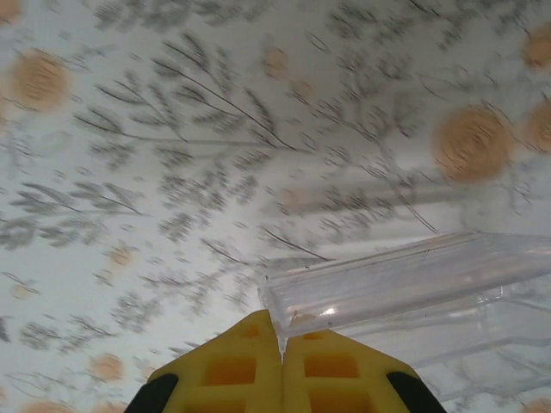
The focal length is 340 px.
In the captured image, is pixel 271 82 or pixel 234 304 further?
pixel 234 304

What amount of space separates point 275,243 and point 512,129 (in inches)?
5.22

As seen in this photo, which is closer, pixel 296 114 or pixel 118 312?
pixel 296 114

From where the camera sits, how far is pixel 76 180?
176mm

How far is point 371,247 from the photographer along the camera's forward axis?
179 millimetres

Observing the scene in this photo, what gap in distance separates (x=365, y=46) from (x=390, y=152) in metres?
0.053

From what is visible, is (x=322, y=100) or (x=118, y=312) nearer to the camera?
(x=322, y=100)

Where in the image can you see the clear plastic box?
[405,285]

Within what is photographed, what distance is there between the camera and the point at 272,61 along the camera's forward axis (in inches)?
6.45

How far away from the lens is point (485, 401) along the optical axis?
0.197 metres

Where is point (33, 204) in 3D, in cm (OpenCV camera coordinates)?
(-13.2, -0.1, 18.0)

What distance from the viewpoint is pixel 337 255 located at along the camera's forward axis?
18.0cm

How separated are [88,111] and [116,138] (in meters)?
0.020

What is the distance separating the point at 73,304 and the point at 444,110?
225 millimetres

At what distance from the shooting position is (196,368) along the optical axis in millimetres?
65

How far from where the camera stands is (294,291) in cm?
16.8

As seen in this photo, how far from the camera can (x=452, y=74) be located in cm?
16.3

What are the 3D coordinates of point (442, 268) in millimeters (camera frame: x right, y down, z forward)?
(85, 32, 174)
